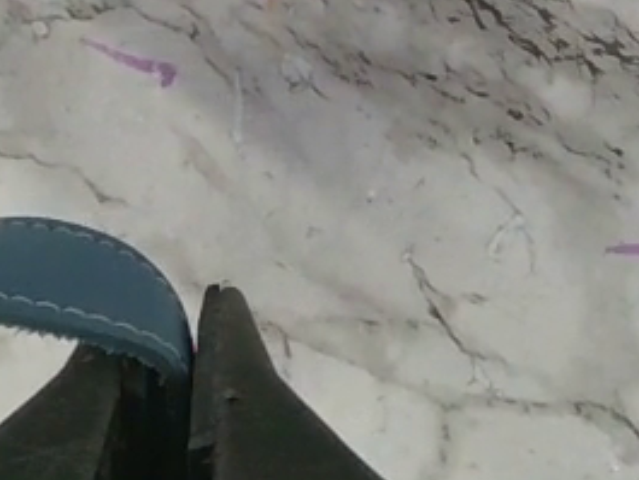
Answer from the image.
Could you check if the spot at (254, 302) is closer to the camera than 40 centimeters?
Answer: Yes.
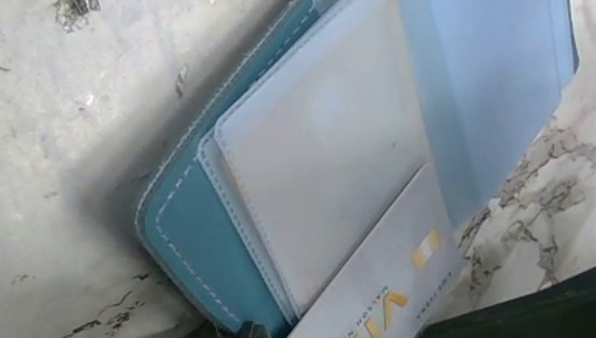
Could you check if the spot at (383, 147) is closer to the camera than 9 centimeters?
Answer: No.
